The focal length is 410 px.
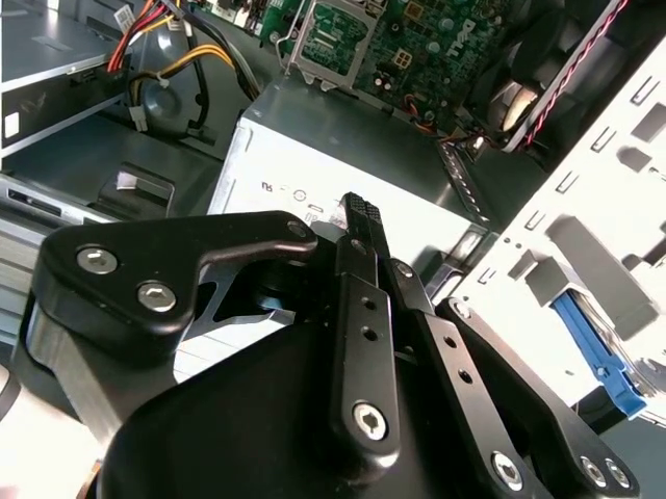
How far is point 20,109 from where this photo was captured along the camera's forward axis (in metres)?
0.214

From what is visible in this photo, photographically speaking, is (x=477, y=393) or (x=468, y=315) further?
(x=468, y=315)

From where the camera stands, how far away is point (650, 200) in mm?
366

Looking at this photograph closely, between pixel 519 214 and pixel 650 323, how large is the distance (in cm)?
15.3

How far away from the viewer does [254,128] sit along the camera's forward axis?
0.194 m

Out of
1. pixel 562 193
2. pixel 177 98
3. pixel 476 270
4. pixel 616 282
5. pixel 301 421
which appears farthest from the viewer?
pixel 177 98

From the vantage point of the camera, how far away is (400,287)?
4.49 inches

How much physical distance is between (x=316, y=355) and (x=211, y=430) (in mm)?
28

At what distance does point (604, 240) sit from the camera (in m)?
0.390

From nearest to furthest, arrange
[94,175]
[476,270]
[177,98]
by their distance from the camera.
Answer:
[476,270], [94,175], [177,98]

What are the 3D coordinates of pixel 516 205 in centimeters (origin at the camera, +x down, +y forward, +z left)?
(-2.2, 21.5, -9.7)

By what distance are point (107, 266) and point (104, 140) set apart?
0.933 ft

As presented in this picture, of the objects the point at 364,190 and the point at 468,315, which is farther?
the point at 364,190

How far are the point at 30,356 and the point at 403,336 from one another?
7.8 centimetres

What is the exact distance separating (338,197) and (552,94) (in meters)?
0.105

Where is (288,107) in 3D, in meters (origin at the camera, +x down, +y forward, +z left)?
(-0.079, 0.233, 0.024)

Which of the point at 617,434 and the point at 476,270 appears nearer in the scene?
the point at 476,270

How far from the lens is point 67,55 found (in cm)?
24.9

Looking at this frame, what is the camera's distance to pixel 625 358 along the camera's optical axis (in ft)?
1.026

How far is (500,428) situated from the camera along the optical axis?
7.2 cm

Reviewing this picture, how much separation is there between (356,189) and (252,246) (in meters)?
0.118

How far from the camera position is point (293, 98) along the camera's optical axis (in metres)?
0.251

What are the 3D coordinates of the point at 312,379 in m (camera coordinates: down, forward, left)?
(0.025, 0.077, 0.003)
